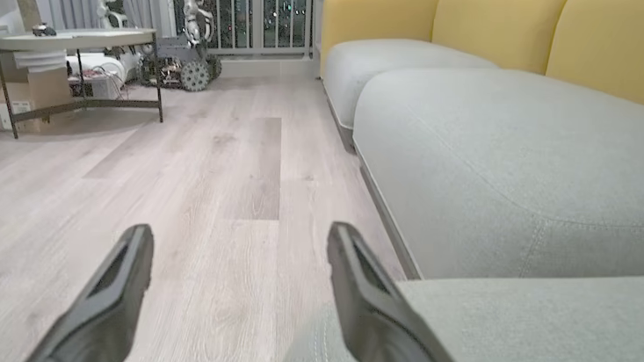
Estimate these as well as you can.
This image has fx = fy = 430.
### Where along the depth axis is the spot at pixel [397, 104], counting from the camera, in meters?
1.147

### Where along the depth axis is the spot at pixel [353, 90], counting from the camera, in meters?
1.705

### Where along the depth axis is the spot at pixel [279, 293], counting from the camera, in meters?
0.929

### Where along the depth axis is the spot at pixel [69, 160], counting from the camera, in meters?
1.606

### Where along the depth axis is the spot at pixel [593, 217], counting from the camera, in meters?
0.569

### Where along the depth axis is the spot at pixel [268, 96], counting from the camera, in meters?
2.801

